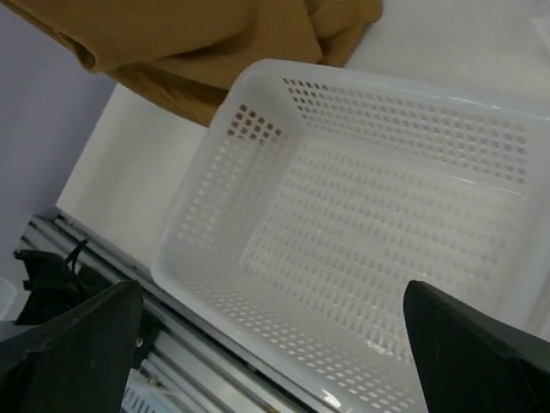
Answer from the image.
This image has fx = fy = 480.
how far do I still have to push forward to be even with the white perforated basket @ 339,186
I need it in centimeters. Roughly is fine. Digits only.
29
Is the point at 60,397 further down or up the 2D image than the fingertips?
down
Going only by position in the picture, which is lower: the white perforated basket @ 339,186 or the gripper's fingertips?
the gripper's fingertips
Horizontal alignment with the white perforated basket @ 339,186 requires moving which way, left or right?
right
